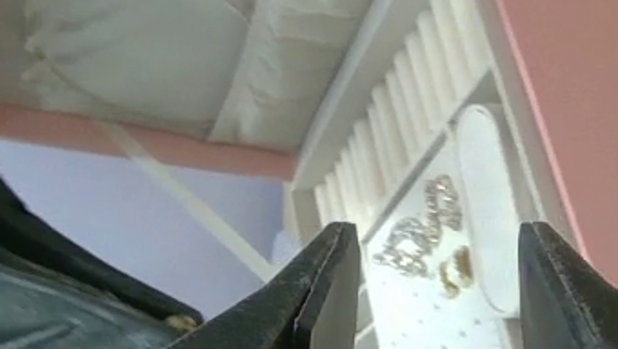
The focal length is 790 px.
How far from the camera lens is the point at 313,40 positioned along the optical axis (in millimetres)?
374

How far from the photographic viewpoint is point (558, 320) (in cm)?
9.3

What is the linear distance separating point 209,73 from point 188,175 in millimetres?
67

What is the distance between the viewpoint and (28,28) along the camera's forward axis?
38.4cm

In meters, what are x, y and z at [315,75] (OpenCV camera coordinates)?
(0.004, -0.049, 0.398)

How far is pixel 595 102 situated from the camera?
0.244 m

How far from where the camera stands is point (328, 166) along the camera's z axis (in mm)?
442

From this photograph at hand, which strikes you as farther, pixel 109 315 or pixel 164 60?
pixel 164 60

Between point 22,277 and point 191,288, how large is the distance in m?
0.550

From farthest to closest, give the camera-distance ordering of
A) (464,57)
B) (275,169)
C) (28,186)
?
(28,186) > (275,169) > (464,57)

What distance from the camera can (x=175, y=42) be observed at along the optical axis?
0.394m

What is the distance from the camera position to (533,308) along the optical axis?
11.5 centimetres

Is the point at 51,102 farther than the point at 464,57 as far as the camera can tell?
Yes

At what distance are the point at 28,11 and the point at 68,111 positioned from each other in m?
0.080

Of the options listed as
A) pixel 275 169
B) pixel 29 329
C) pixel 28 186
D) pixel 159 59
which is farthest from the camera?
pixel 28 186

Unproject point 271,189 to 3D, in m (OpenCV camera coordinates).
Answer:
(-0.034, 0.015, 0.810)

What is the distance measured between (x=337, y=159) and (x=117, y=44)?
0.125m

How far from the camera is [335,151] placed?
0.430 metres

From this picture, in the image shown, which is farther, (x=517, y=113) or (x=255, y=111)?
(x=255, y=111)

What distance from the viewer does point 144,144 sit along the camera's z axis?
45.3 cm

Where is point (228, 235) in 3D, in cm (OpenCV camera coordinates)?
(-4.2, 3.2, 44.0)

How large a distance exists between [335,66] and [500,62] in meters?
0.158

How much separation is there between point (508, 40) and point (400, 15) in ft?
0.308
